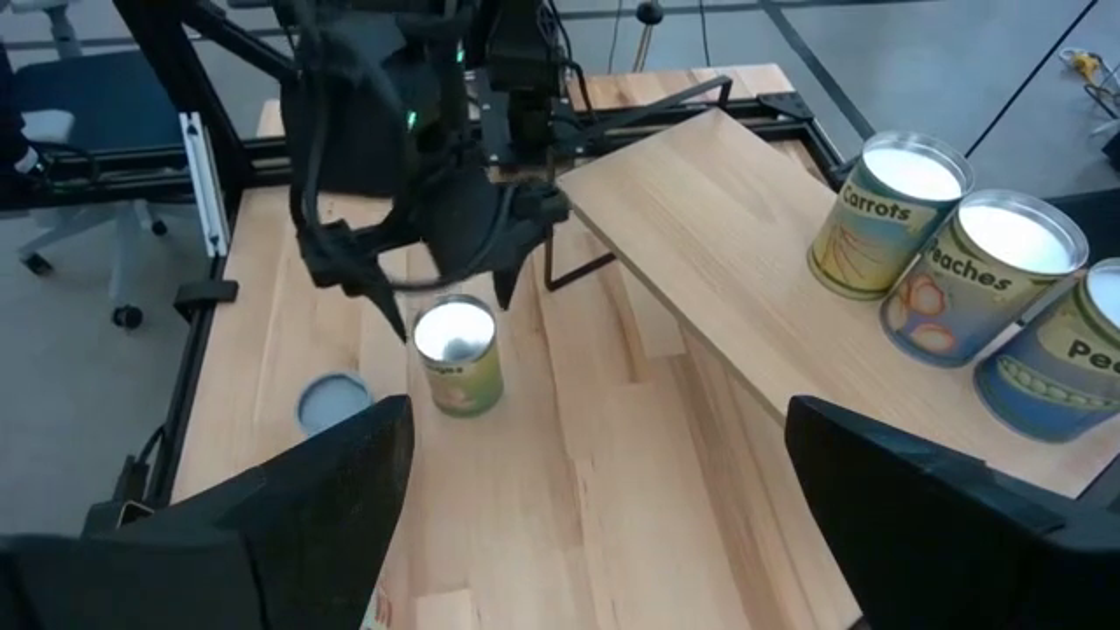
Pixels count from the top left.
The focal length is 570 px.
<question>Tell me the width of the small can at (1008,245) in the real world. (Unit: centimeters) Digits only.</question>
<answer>6.6</answer>
